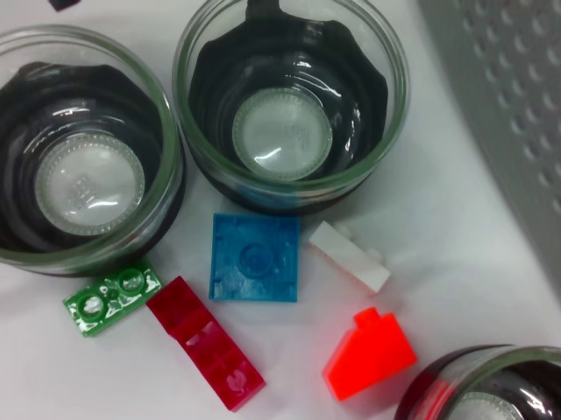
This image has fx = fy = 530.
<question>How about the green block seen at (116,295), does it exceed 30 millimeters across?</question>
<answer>no</answer>
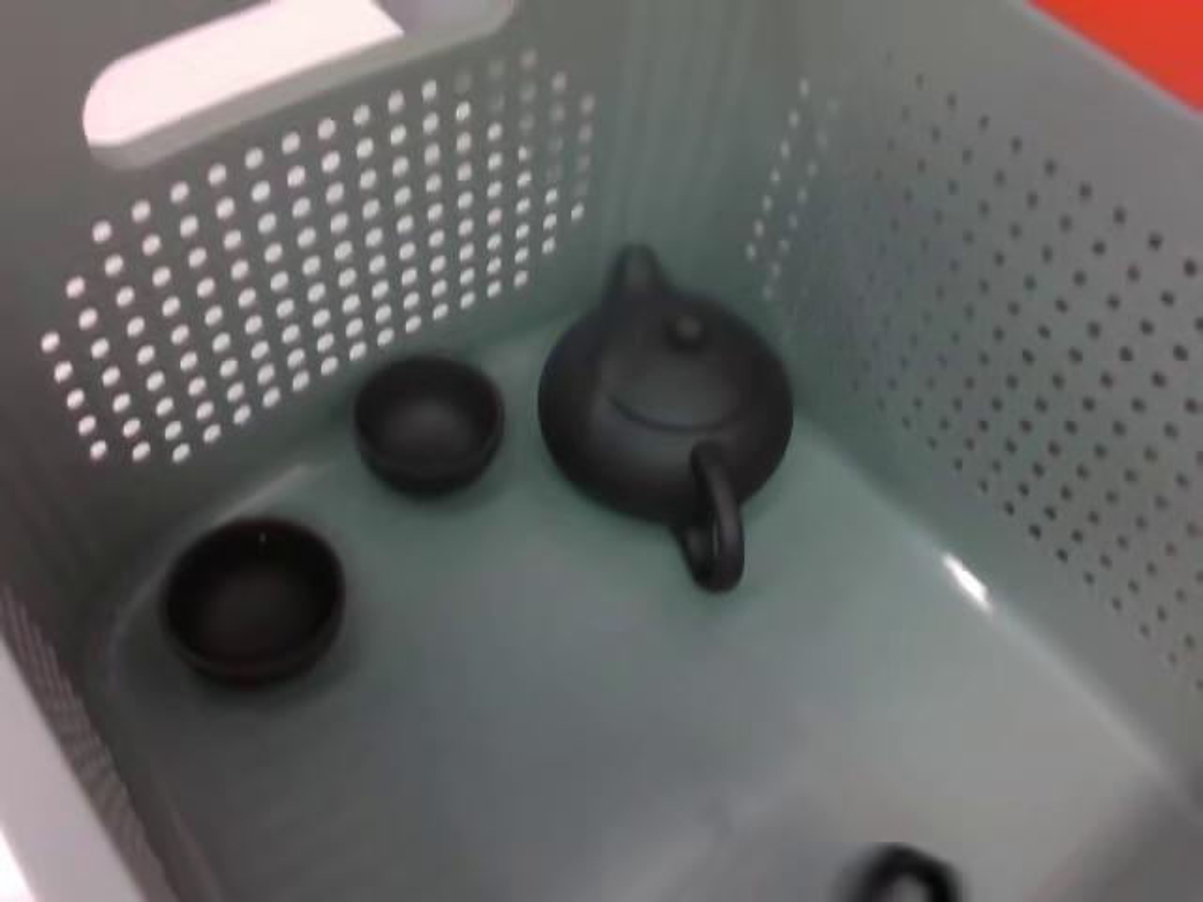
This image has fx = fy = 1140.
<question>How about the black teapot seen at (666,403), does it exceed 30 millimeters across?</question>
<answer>yes</answer>
